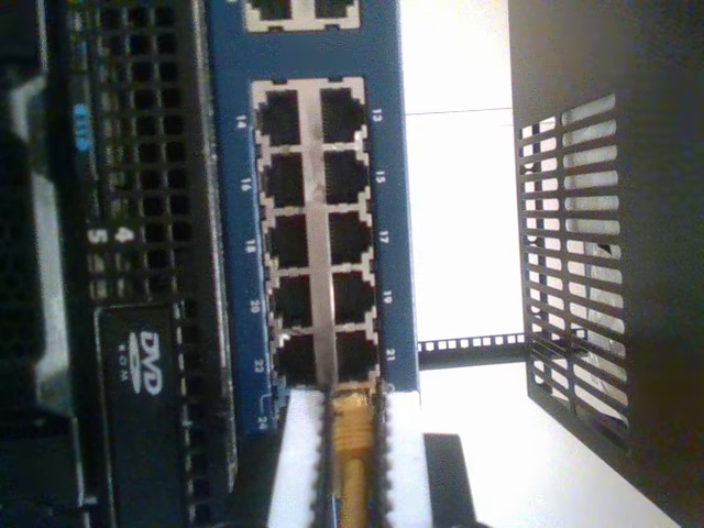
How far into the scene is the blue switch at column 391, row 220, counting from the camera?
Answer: Roughly 158 mm.
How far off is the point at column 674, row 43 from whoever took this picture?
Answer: Roughly 323 mm.
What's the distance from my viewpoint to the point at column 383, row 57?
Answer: Roughly 155 mm.
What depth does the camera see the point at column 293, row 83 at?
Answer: Roughly 154 mm.
